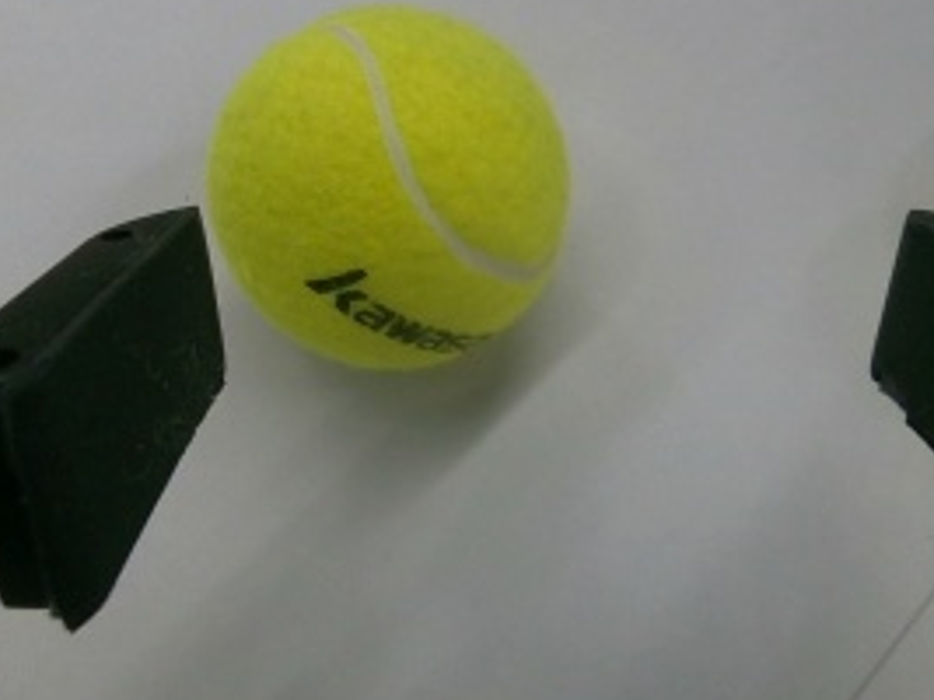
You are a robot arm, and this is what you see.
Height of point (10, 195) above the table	0.0 cm.
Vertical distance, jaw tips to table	6.0 cm.
